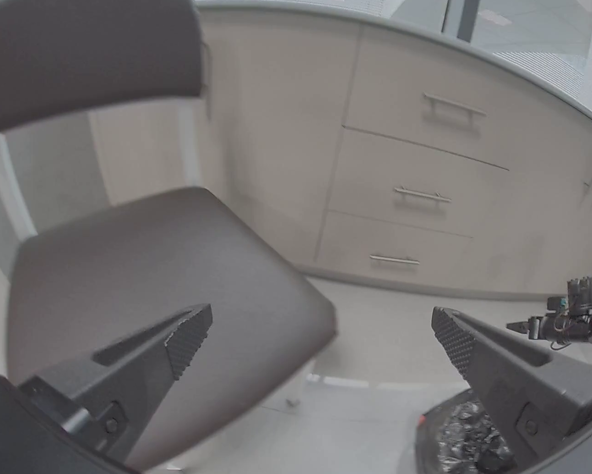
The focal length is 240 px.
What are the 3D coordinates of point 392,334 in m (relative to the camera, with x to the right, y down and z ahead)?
(0.306, 0.328, 0.723)

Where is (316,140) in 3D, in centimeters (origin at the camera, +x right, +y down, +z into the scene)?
(4.5, -21.7, 50.8)

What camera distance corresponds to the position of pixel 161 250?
29.8cm

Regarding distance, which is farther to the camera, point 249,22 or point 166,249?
point 249,22

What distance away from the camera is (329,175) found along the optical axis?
55.8 cm

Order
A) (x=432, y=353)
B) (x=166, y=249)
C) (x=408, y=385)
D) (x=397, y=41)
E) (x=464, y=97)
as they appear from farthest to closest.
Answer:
(x=432, y=353), (x=408, y=385), (x=464, y=97), (x=397, y=41), (x=166, y=249)

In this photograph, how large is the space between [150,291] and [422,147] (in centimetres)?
56.5

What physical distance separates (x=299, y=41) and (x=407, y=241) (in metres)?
0.58

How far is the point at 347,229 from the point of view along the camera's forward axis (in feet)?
2.15

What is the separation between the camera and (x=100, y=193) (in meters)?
0.71

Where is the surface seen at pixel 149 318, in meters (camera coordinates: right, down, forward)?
(-0.152, 0.089, 0.226)

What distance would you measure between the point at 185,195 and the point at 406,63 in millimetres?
500

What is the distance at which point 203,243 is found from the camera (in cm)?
32.0

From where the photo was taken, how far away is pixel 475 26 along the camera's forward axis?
0.52m

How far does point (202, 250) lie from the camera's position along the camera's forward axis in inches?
12.19

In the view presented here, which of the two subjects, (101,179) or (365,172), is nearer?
(365,172)

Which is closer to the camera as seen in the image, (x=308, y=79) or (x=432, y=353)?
(x=308, y=79)

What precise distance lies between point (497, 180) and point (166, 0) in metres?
0.80

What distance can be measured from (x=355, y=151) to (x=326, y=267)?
393 mm

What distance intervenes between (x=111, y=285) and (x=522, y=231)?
954 millimetres

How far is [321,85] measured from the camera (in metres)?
0.43

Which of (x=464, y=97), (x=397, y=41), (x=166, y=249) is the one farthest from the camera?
(x=464, y=97)

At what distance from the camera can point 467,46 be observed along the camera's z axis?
0.977 ft
